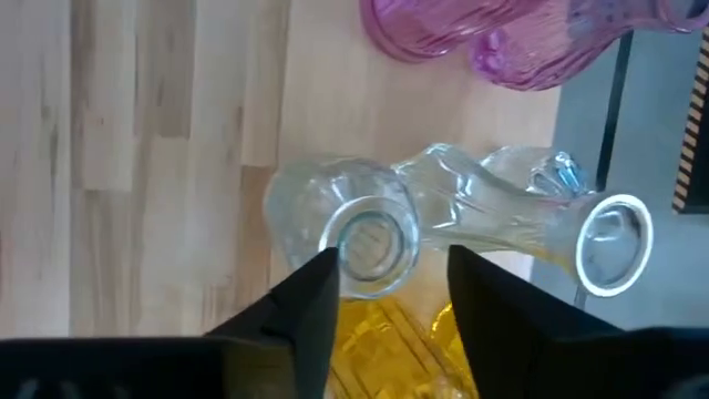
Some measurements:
Question: Would telling the robot to swing its gripper rightward in the camera frame send it toward it or away from it, with respect to the vase lip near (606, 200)?
Answer: toward it

Question: Sweeping a ruler's edge top-to-bottom across the picture, which object does it meet first, the pink vase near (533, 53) or the vase lip?
Answer: the pink vase

Question: If a depth cutoff kept only the closer of the vase lip and the pink vase, would the vase lip be cut out?
Answer: no

Question: Which of the vase lip or the pink vase sits with a smaller gap to the image's lower border?
Answer: the vase lip

Question: Gust hitting the pink vase on its outward-facing side: would it move right or left in the photo?
Answer: left

Question: To look directly at the pink vase, should a person sharing the camera's viewpoint turn left or right?
Answer: right

